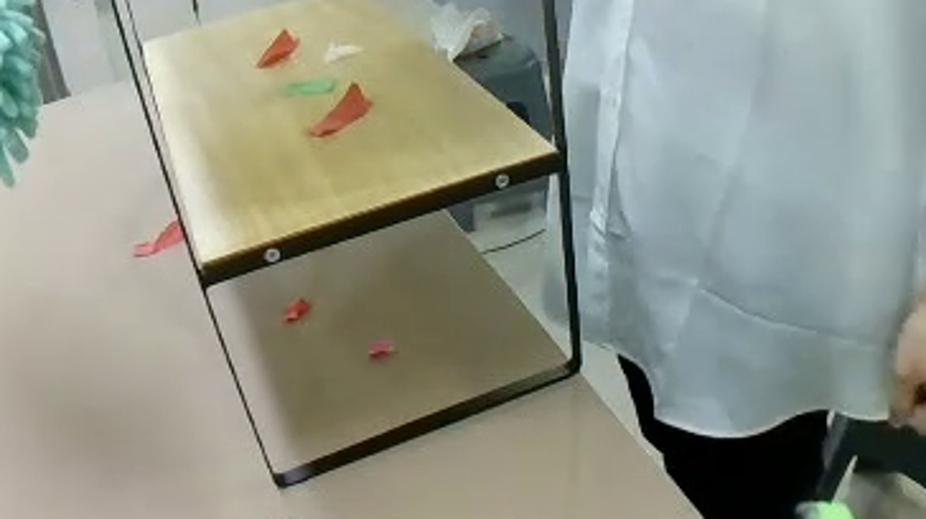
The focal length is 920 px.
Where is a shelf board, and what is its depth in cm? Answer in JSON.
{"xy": [265, 186], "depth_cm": 49.5}
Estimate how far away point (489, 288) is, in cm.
67.3
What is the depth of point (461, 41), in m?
2.263
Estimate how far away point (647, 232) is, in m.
0.681
